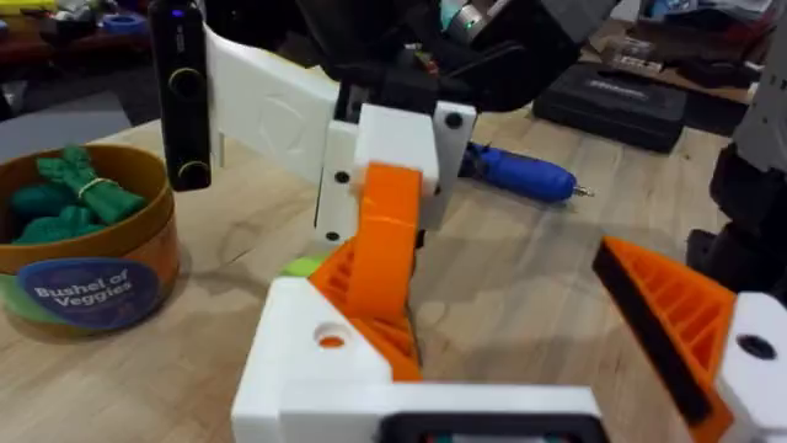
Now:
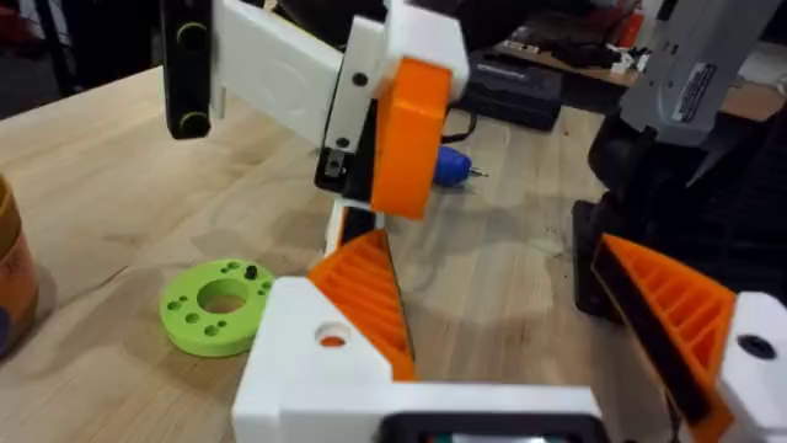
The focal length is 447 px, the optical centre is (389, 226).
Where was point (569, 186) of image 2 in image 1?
[687, 214]
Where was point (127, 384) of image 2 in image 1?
[242, 351]
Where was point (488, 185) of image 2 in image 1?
[594, 205]
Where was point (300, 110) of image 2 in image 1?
moved
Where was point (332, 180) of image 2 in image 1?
moved
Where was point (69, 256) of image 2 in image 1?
[204, 236]
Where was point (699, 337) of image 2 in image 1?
on the gripper
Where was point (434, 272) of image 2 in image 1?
[528, 287]
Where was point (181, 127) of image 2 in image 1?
moved
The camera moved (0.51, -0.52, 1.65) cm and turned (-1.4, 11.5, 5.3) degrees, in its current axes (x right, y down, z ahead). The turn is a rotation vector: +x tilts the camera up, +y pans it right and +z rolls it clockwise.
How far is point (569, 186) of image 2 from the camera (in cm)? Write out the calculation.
In image 1: (687, 214)
Lens distortion: small
With the camera's turn undone = (687, 214) rotated by (1.4, -11.5, -5.3) degrees = (569, 184)
Disparity in y = 184 - 186 = -2 px, too small to triangulate
Depth ≈ 59.9 cm
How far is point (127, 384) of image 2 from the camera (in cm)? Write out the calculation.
In image 1: (242, 351)
Lens distortion: small
With the camera's turn undone = (242, 351) rotated by (1.4, -11.5, -5.3) degrees = (149, 368)
Disparity in x = 149 - 127 = 22 px
Pixels from centre = 149 - 389 = -240 px
Depth = (focal length · move right - pixels from centre · move ahead) / disparity = (447 · 0.51 - (-240) · 1.65) / 22 = (227.97 - (-396)) / 22 = 623.97 / 22 = 28.4 cm
